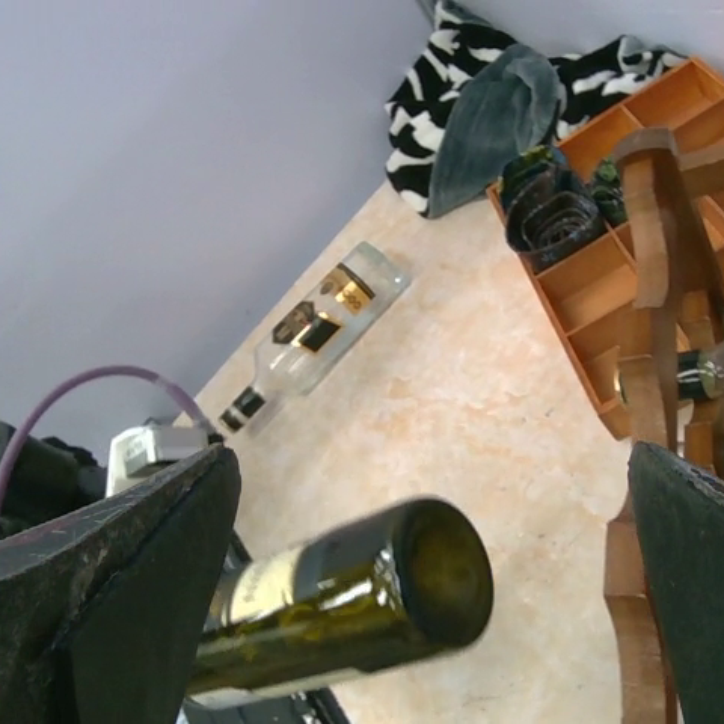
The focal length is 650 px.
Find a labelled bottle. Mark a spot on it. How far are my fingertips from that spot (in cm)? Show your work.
Where the fingertips would meet: pixel (434, 456), depth ≈ 14.9 cm
Labelled bottle: pixel (368, 599), depth ≈ 28.1 cm
Ahead = object depth - fingertip depth = 28.1 - 14.9 = 13.2 cm
Right of the fingertips ≈ -3.2 cm
Down from the fingertips ≈ 8.0 cm
Distance = √(ahead² + right² + down²) = √(13.2² + (-3.2)² + 8.0²) = 15.8 cm
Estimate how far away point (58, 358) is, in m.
0.85
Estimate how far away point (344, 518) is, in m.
0.66
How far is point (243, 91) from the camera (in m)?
0.86
